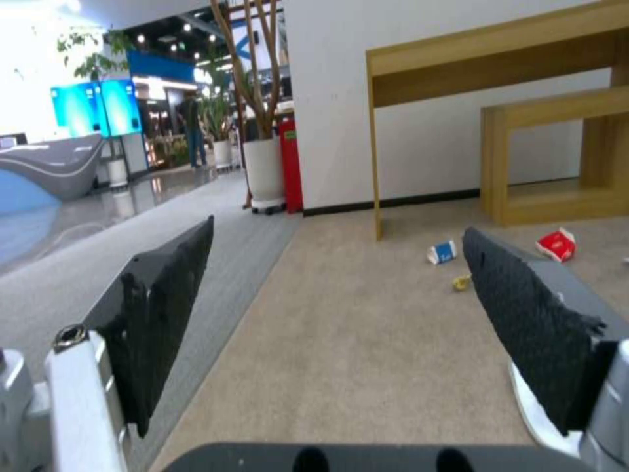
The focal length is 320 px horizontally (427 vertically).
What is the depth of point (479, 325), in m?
0.903
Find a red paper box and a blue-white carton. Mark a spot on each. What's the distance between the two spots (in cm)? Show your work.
Red paper box: at (557, 243), depth ≈ 119.5 cm
Blue-white carton: at (441, 251), depth ≈ 130.8 cm
Difference in the image plane ≈ 39.8 cm
Depth difference = 130.8 - 119.5 = 11.3 cm
Distance = √(difference in the image plane² + depth difference²) = √(39.8² + 11.3²) = 41.4 cm
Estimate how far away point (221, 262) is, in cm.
173.1
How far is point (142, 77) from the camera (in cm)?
613.3
